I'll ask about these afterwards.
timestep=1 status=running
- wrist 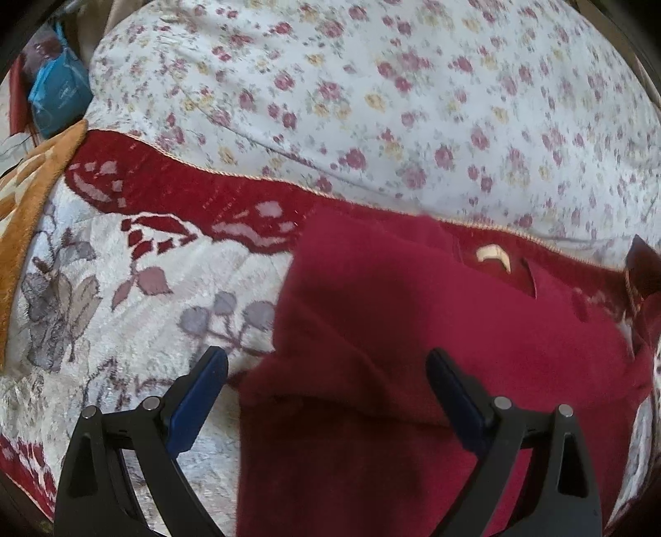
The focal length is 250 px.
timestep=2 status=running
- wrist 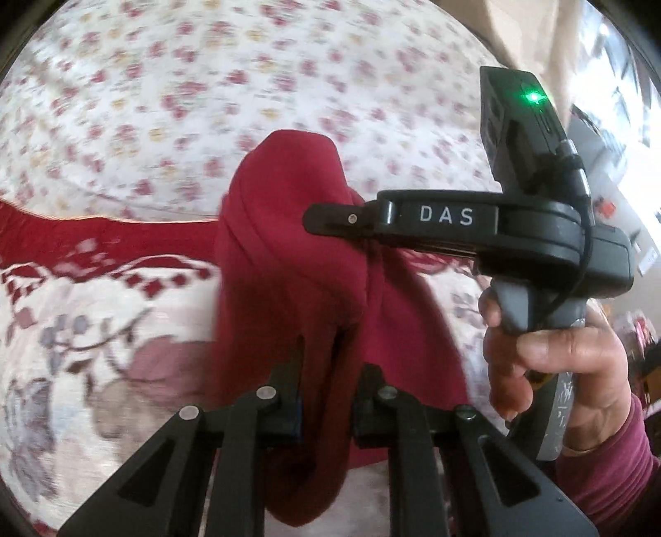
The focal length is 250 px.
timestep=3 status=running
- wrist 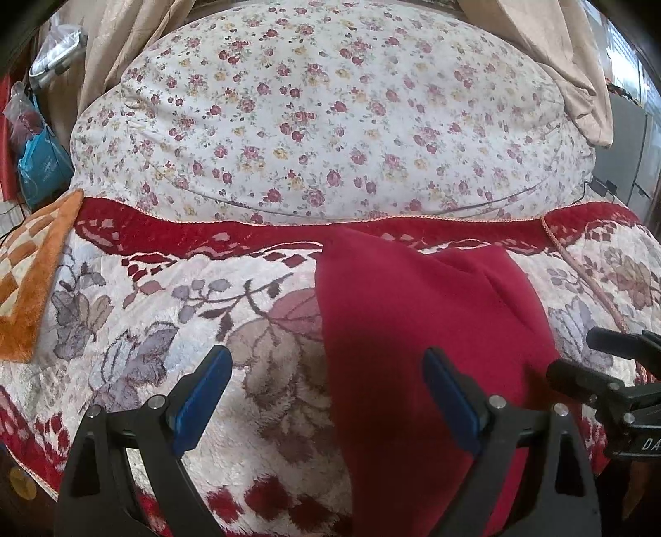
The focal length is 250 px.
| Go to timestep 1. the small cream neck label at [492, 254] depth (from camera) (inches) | 8.9 |
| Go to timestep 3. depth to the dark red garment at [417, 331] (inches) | 5.9 |
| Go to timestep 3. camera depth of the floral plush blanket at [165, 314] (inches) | 9.2 |
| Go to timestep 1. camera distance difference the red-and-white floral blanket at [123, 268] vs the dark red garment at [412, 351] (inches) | 3.2 |
